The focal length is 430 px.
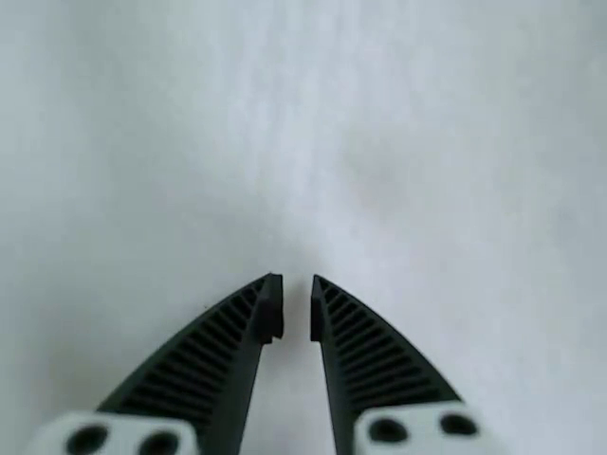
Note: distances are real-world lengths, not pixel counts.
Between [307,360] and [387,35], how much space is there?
0.10 metres

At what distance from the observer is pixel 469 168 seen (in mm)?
124

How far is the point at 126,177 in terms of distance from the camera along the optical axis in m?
0.14

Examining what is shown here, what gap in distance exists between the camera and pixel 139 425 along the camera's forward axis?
0.240ft

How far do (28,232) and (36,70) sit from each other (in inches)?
2.23

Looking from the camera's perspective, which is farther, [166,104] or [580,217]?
[166,104]

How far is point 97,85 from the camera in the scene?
145 mm

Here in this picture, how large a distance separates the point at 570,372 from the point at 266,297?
3.49 inches

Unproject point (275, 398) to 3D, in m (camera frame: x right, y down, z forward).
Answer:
(-0.009, 0.056, 0.140)

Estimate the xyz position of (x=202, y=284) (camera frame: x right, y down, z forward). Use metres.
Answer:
(-0.034, 0.019, 0.142)

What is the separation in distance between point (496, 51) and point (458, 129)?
24mm

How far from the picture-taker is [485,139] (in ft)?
0.40

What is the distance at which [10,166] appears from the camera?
0.15 m

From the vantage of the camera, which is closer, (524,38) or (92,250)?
(524,38)

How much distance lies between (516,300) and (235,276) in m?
0.09

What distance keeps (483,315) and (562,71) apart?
7.2 cm

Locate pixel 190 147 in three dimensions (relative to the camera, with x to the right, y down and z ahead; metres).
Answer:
(-0.037, -0.026, 0.140)

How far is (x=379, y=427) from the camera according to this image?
7.6cm

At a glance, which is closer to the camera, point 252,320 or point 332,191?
point 252,320

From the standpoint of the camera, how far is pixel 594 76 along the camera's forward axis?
11.7 centimetres

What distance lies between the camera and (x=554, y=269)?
0.12 m
